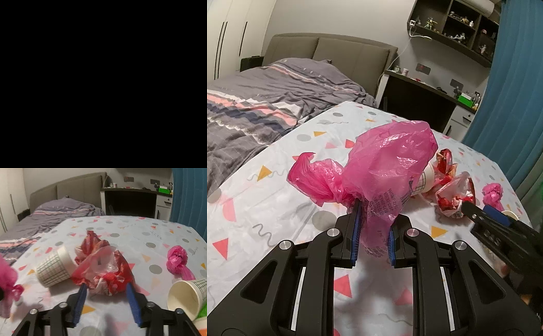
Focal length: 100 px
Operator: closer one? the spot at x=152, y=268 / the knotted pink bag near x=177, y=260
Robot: the knotted pink bag near x=177, y=260
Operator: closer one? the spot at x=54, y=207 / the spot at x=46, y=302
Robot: the spot at x=46, y=302
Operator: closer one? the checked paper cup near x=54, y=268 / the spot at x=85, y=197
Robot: the checked paper cup near x=54, y=268
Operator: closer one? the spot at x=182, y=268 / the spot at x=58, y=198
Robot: the spot at x=182, y=268
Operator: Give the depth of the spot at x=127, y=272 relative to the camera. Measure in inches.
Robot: approx. 5.8 inches
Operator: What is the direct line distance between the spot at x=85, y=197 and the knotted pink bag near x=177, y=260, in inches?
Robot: approx. 64.2 inches
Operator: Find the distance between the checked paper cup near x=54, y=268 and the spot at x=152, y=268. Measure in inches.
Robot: approx. 8.1 inches
